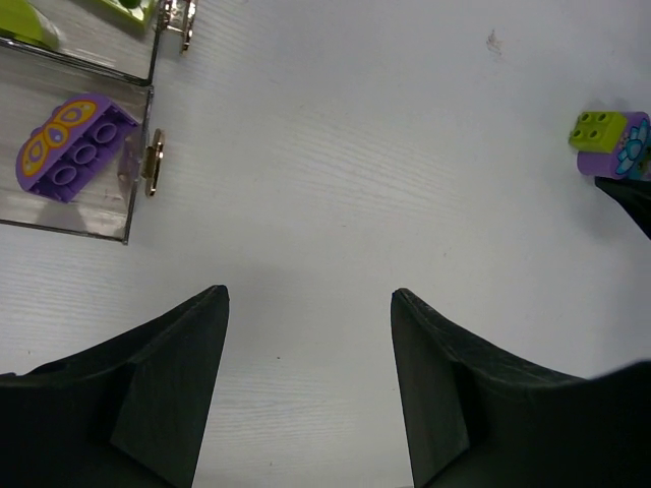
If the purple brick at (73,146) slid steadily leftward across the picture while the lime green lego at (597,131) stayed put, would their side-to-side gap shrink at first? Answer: no
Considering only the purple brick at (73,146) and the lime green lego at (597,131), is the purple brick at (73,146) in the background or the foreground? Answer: the foreground
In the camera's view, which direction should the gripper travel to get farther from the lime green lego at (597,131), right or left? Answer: left
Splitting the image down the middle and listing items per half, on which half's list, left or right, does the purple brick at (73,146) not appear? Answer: right
